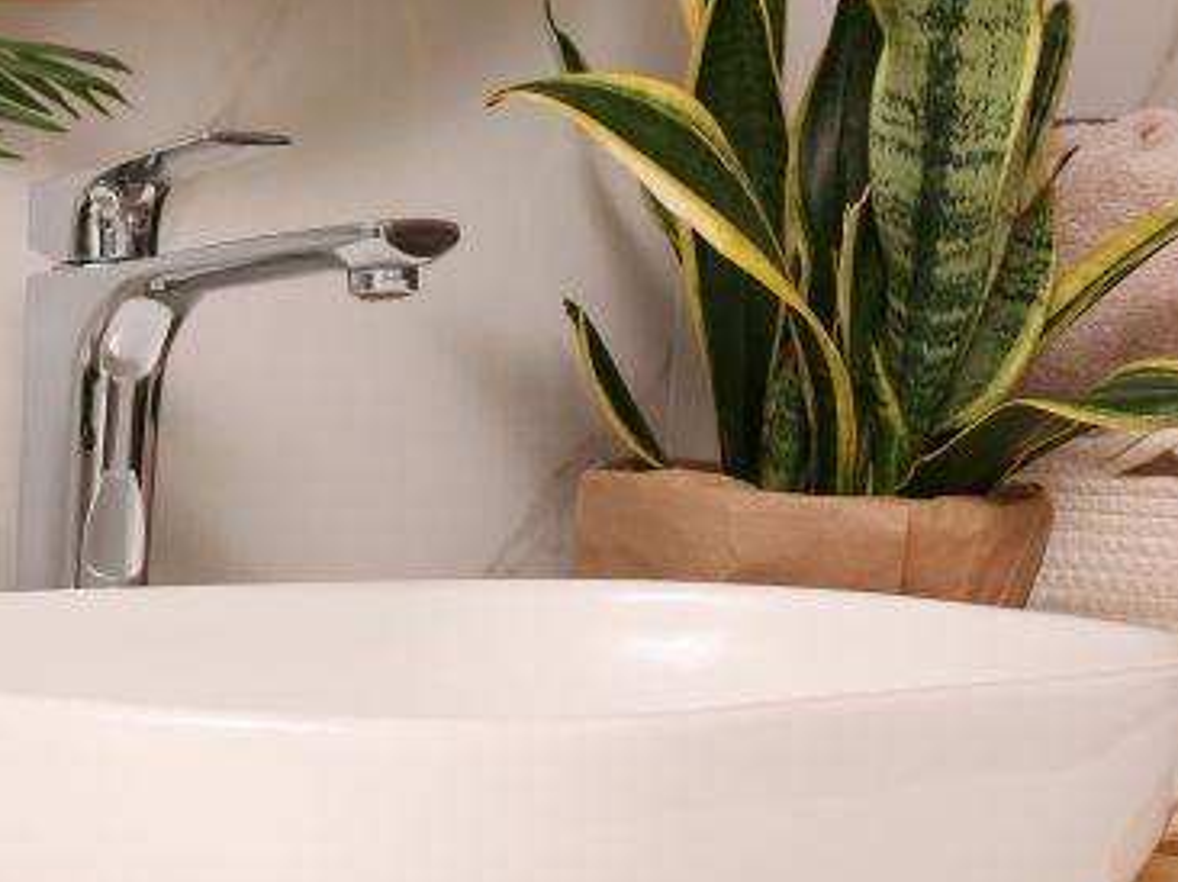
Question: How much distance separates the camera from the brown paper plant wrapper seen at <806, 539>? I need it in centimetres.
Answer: 148 centimetres

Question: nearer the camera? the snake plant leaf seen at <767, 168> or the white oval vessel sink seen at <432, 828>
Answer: the white oval vessel sink

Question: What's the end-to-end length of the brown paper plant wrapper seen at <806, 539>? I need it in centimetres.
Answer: 18 centimetres

